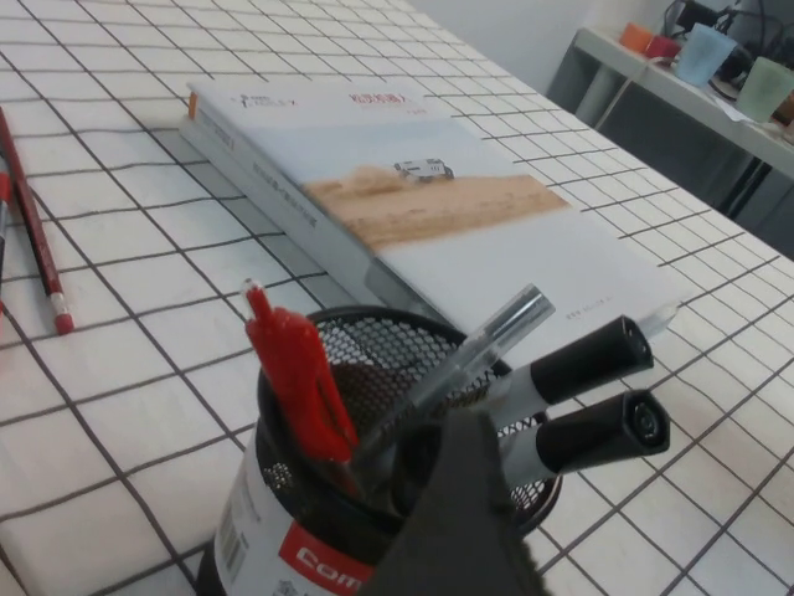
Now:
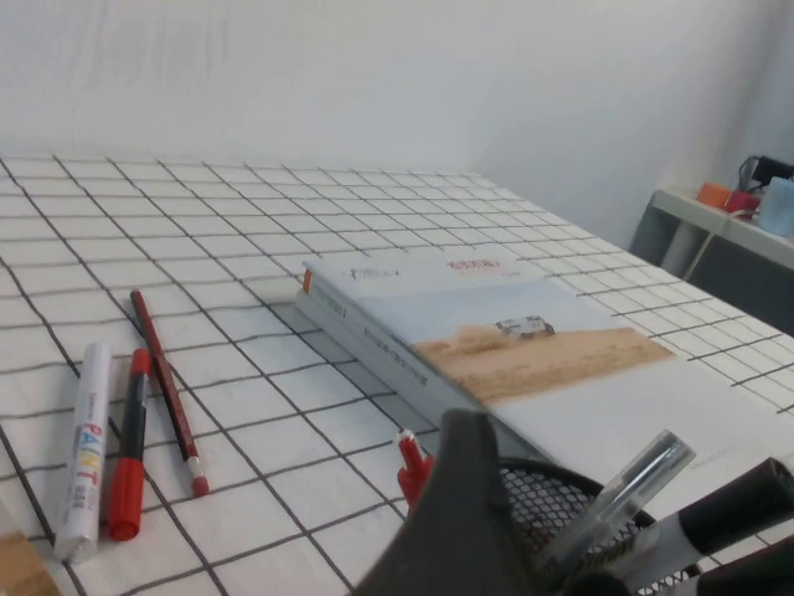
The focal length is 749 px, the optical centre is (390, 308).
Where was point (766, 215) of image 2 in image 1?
[684, 63]
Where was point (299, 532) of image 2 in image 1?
[172, 371]
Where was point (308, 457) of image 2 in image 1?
[185, 297]
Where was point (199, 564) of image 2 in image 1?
[61, 401]
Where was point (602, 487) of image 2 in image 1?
[465, 337]
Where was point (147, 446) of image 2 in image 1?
[5, 279]
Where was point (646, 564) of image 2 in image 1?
[498, 410]
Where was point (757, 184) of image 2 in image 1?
[680, 29]
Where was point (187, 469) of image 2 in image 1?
[50, 306]
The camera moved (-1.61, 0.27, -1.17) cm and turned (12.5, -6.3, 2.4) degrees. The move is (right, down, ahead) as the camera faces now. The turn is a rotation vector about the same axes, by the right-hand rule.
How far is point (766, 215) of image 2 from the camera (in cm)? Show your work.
Match in image 1: (684, 63)
Lens distortion: small
Corrected for the turn = (684, 63) rotated by (-12.5, 6.3, -2.4) degrees = (759, 213)
Disparity in x = 759 − 766 = -7 px, too small to triangulate
Depth by eye ≈ 131.3 cm
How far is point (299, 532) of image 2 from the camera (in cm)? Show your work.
Match in image 1: (172, 371)
Lens distortion: small
Corrected for the turn = (172, 371) rotated by (-12.5, 6.3, -2.4) degrees = (258, 545)
Disparity in x = 258 − 299 = -41 px
Pixels from centre = 258 − 390 = -132 px
Depth = (focal length × move right − pixels from centre × move ahead) / disparity = (749 × (-1.61) − (-132) × (-1.17)) / (-41) = (-1205.89 − 154.44) / (-41) = -1360.33 / (-41) = 33.2 cm
